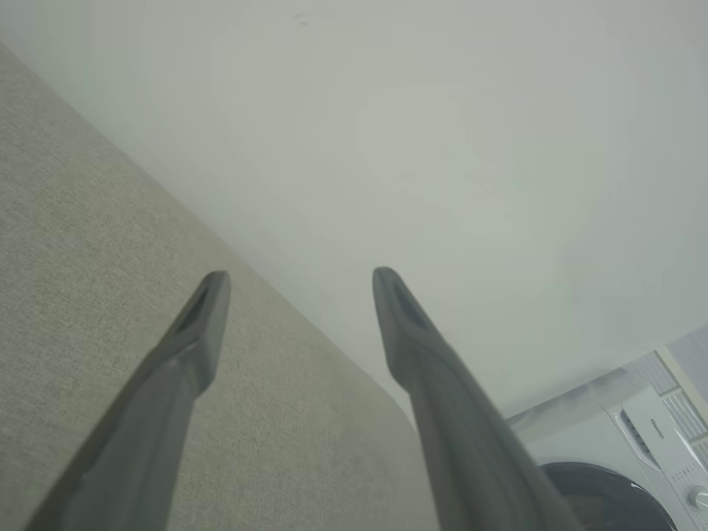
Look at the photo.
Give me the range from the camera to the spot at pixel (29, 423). Approximately 159 millimeters.
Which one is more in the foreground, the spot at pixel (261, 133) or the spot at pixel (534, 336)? The spot at pixel (261, 133).
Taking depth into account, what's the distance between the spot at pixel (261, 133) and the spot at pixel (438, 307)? Approximately 563 millimeters.
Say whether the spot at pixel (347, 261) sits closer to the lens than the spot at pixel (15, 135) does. No.
